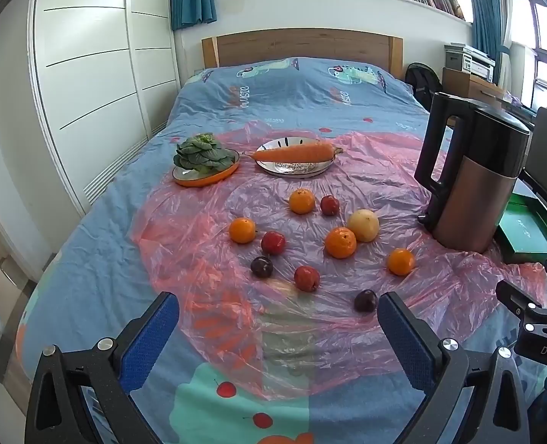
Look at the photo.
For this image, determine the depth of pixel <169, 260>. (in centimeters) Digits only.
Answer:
31.9
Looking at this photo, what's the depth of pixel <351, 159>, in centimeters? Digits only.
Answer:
53.6
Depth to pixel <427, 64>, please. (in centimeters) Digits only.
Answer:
131.5
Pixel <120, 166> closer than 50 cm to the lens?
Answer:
no
